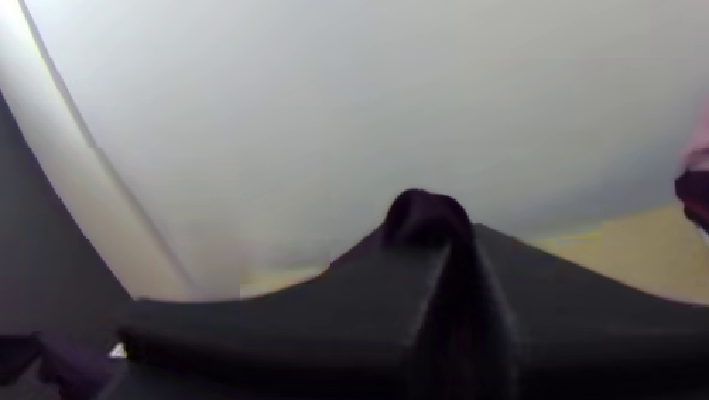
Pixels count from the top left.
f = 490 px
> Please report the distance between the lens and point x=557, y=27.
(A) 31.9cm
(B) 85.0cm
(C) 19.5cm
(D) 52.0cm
(D) 52.0cm
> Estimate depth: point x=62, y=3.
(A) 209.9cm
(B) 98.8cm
(B) 98.8cm
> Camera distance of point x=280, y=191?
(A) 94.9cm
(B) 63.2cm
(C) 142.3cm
(A) 94.9cm
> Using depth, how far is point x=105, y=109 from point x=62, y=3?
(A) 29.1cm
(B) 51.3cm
(A) 29.1cm
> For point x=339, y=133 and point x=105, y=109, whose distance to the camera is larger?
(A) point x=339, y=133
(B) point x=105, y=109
(B) point x=105, y=109
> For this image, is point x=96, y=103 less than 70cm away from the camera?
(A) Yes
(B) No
(B) No
